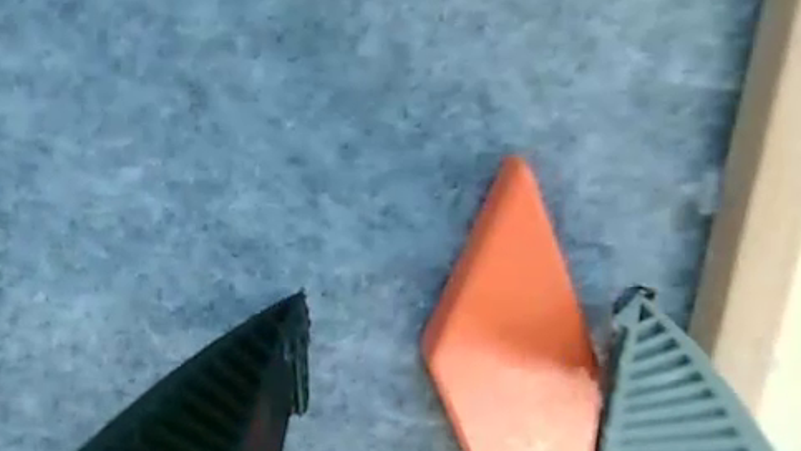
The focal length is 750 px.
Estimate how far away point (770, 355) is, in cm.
12.0
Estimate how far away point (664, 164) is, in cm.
12.0
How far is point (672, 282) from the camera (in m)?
0.12
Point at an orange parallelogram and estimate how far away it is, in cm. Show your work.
Position in the image: (508, 339)
Edges: (444, 401), (591, 350)
Apparent size = sqrt((591 - 444)^2 + (401 - 350)^2) = 156 px
True size: about 2.4 cm
Distance from the camera = focal length * true size / apparent size = 750 * 2.4 / 156 = 11.5 cm
